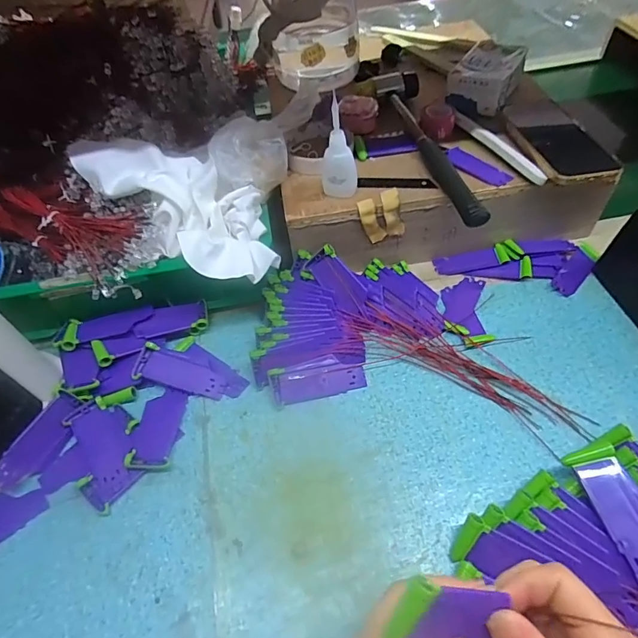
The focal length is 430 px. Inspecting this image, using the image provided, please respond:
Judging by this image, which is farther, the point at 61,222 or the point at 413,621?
the point at 61,222

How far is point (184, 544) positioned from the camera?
0.34m

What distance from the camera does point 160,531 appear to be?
0.34 metres

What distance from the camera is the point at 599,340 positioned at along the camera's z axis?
0.42 metres

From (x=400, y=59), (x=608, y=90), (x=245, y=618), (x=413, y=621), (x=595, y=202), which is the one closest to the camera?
(x=413, y=621)

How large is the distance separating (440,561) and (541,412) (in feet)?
0.52

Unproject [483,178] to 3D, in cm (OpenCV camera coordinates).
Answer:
(17.1, -14.6, 44.7)

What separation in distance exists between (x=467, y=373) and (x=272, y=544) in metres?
0.23

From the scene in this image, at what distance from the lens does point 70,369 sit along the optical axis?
16.80 inches

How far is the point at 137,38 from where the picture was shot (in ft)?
1.55

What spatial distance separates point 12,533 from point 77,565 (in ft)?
0.23

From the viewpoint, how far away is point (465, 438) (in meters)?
0.37

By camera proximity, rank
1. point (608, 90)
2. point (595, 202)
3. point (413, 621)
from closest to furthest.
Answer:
point (413, 621)
point (595, 202)
point (608, 90)

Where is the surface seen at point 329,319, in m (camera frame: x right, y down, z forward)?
(0.010, 0.001, 0.427)

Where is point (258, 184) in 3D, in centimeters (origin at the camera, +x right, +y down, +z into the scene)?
(-6.1, -13.6, 43.1)

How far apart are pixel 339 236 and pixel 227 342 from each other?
0.16 meters

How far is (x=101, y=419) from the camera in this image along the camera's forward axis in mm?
397

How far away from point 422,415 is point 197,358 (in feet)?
0.74

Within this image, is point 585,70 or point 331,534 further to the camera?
point 585,70

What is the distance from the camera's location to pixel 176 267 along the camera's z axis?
425mm

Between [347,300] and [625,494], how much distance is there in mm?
272

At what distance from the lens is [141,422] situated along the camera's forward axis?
397mm

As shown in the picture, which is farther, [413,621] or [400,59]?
[400,59]
